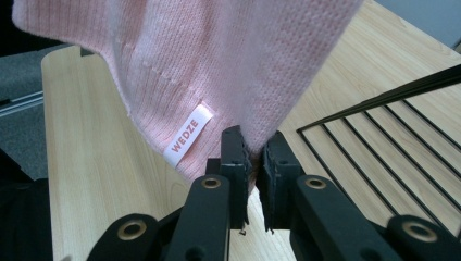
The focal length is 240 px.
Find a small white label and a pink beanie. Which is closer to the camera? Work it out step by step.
Small white label: at (200, 116), depth ≈ 13.9 cm
Pink beanie: at (226, 56), depth ≈ 11.0 cm
Compare the depths: 11.0 < 13.9
Answer: pink beanie
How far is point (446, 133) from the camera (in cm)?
28.8
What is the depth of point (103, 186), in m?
0.258
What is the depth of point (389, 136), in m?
0.287
